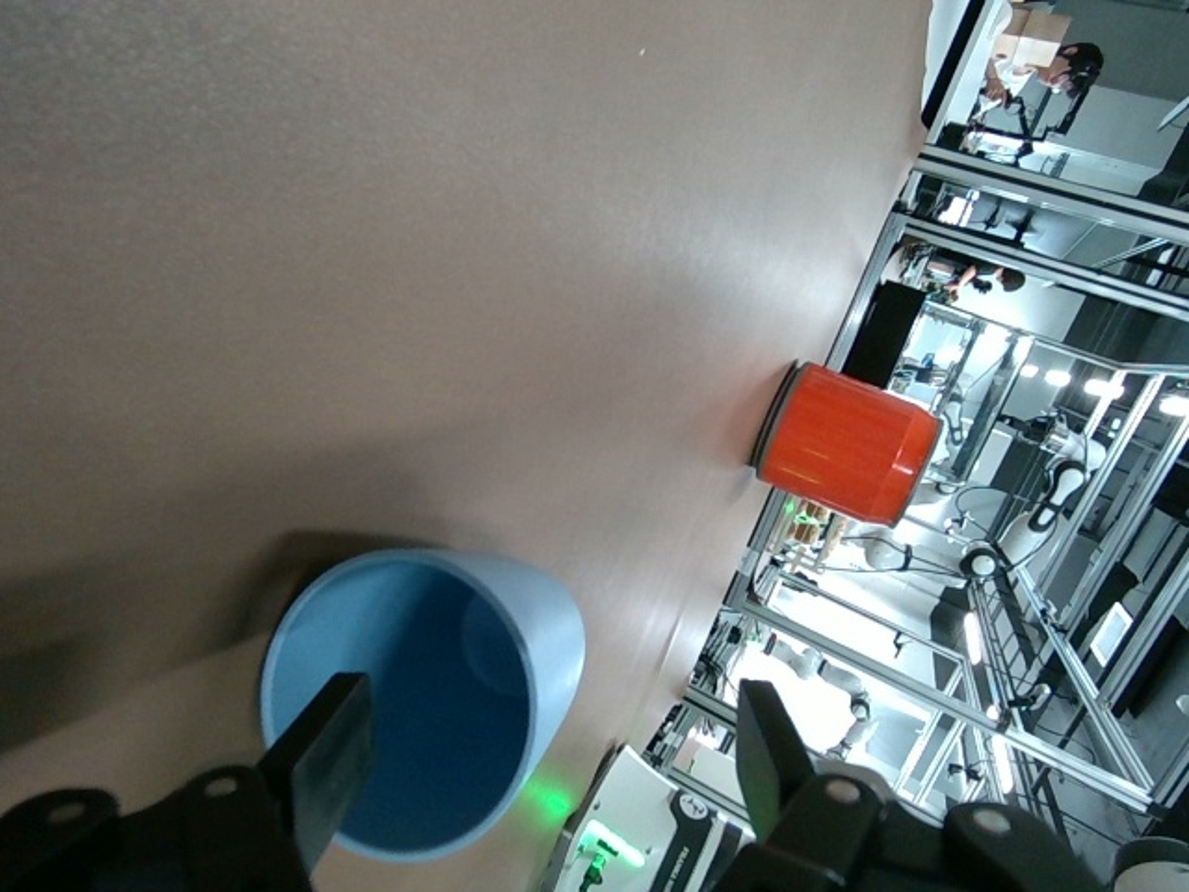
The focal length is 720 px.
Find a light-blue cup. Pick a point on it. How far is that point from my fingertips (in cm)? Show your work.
Where the fingertips would meet: pixel (555, 726), depth ≈ 16.4 cm
Light-blue cup: pixel (469, 642), depth ≈ 28.1 cm
Forward = object depth - fingertip depth = 28.1 - 16.4 = 11.7 cm
Right of the fingertips ≈ -4.1 cm
Down from the fingertips ≈ 1.1 cm
Straight-line distance = sqrt(forward^2 + right^2 + down^2) = sqrt(11.7^2 + (-4.1)^2 + 1.1^2) = 12.4 cm
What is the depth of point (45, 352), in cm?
11.3
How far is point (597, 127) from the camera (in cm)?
24.4
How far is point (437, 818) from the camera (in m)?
0.208
